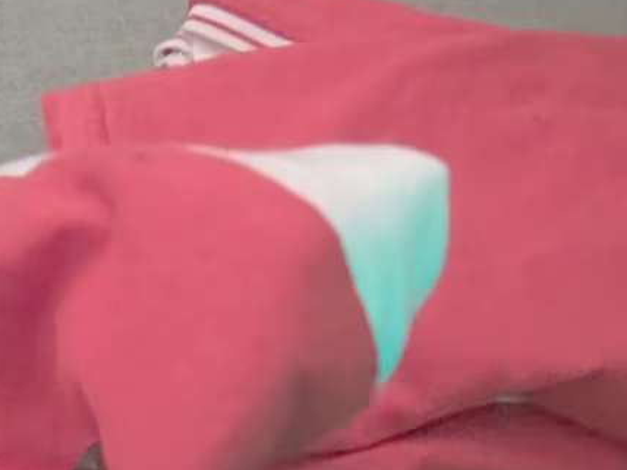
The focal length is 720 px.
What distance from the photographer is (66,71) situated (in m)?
0.237

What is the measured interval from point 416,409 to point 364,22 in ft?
0.454

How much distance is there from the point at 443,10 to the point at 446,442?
187mm

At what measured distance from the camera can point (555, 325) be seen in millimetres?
163

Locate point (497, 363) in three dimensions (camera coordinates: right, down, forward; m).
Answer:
(0.036, 0.026, 0.153)

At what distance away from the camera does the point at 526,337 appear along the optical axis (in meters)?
0.160

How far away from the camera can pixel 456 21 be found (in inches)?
10.16

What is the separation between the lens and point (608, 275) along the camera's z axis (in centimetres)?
17.7

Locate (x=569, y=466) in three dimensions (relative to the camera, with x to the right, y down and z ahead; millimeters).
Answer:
(54, 49, 163)

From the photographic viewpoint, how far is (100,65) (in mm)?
241

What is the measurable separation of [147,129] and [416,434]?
0.339ft

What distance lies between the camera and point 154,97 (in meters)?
0.203

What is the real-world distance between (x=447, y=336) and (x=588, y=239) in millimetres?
47

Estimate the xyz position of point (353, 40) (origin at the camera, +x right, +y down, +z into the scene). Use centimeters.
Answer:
(1.0, -5.4, 23.2)

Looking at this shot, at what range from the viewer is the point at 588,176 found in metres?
0.204

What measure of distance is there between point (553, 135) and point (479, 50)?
0.114ft

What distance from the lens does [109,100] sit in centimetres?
20.0
